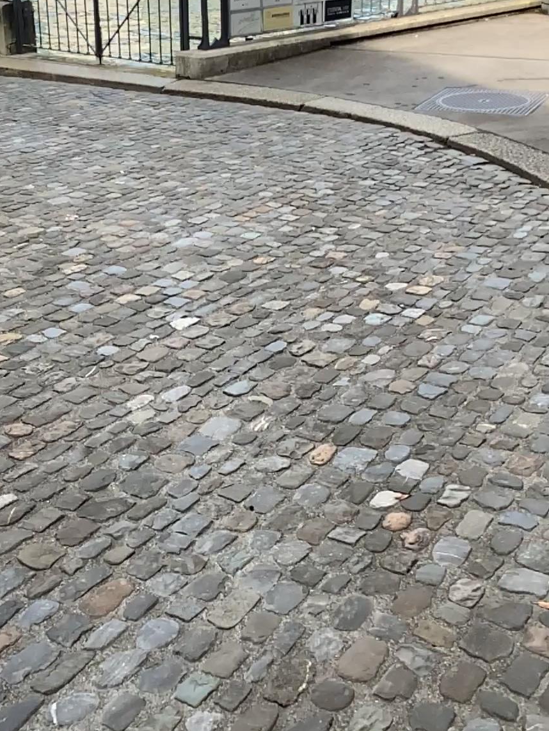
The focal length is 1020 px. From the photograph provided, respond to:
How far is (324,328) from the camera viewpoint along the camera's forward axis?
3.84m

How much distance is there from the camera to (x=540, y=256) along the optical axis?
468 cm

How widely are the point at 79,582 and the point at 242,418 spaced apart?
934 mm

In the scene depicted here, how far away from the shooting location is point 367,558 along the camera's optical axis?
249 cm

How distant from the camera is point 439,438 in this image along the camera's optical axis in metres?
3.06

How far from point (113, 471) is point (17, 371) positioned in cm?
80

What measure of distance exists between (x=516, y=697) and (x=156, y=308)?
2349 mm

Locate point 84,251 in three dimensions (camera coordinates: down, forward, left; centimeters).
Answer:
(-52, 464, 86)

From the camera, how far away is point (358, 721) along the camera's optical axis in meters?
1.97

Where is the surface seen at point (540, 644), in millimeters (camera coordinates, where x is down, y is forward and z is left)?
(608, 2199, -580)

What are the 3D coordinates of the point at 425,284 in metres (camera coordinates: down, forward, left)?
(-0.33, 4.28, -0.62)

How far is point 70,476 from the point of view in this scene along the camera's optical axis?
2.82 m

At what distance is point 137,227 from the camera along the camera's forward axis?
4.96 metres

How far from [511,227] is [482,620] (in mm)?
3139

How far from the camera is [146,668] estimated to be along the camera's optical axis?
2.10m

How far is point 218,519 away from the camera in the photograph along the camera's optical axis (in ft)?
8.64
